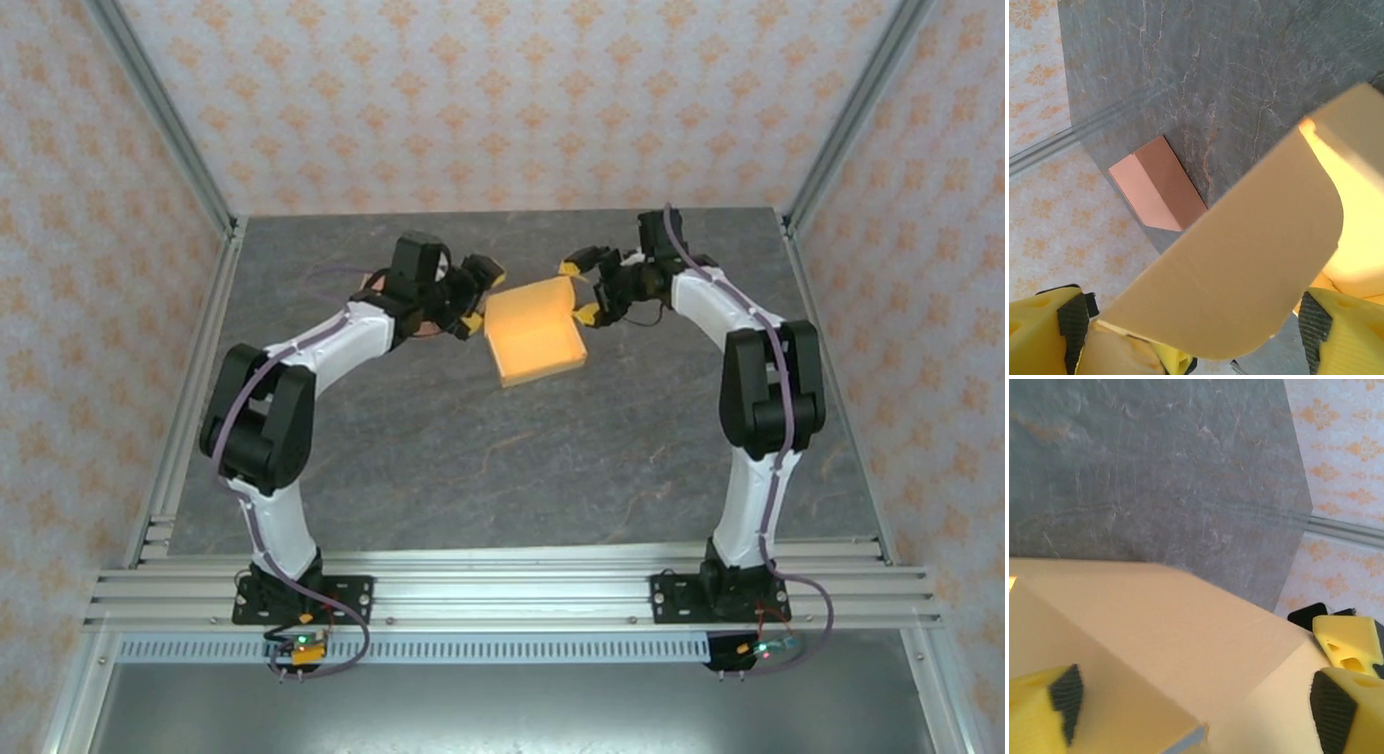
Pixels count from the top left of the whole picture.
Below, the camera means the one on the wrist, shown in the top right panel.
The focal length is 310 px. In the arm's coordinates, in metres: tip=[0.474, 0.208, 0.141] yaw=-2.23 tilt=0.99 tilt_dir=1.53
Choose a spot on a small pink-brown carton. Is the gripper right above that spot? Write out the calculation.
Small pink-brown carton: pixel (1158, 190)
Spot straight below the gripper: (1195, 296)
Offset right in the image ≈ -0.146 m
Offset up in the image ≈ -0.173 m, after correcting for the viewing angle (in raw pixels, the point is above the landing spot)
Image right, in the arm's axes = (cos(yaw), sin(yaw)) = (cos(-2.23), sin(-2.23)) = (-0.612, -0.790)
Image up, in the arm's axes = (-sin(yaw), cos(yaw)) = (0.790, -0.612)
Move = offset right * image right + offset up * image up = -0.146 * (-0.612, -0.790) + (-0.173) * (0.790, -0.612) = (-0.047, 0.221) m
Target = tip + move = (0.474, 0.208) + (-0.047, 0.221) = (0.427, 0.429) m
Distance to move = sqrt((-0.047)^2 + 0.221^2) = 0.226 m
Lined up (within 0.02 m)? 0.226 >= 0.02, so no
